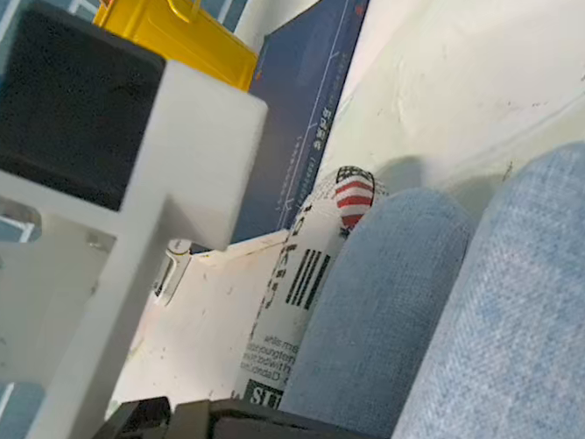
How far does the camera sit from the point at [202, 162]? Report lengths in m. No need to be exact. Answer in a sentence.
It's about 0.13 m away.

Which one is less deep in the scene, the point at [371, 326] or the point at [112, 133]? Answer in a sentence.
The point at [112, 133] is closer to the camera.

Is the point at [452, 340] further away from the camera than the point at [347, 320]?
No

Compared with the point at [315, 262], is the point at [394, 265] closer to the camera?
Yes

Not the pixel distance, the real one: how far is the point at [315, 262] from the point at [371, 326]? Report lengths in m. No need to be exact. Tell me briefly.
0.06 m

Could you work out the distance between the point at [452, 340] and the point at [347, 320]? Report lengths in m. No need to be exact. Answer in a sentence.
That's roughly 0.10 m.

